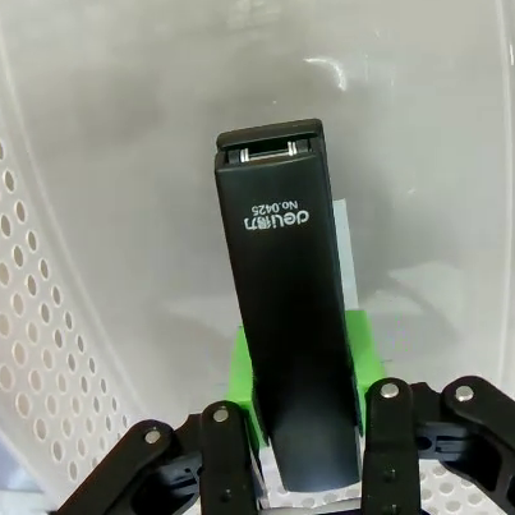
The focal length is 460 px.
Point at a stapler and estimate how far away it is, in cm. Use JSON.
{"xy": [283, 286], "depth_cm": 11.4}
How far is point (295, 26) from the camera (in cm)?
14.3
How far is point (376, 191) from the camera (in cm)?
17.0
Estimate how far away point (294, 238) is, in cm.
11.2
